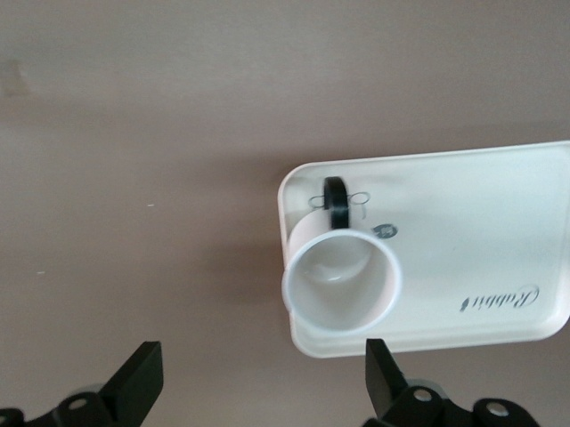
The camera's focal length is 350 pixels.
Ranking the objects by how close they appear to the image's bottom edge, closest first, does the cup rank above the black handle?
yes

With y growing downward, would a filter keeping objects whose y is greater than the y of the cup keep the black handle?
no

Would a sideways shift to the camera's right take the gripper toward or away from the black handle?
toward

